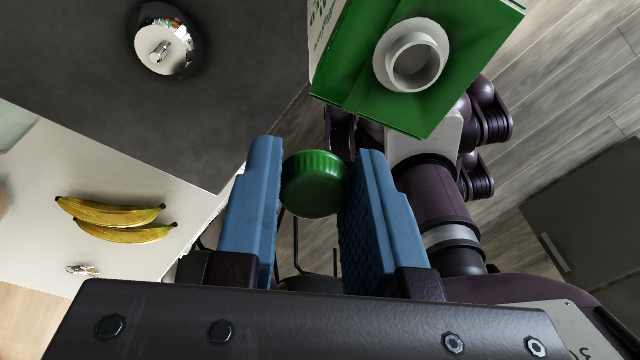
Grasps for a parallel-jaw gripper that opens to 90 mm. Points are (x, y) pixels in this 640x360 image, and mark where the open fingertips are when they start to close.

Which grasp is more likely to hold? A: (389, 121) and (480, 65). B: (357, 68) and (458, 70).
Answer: B

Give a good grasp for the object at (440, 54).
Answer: [[365, 88], [461, 23]]

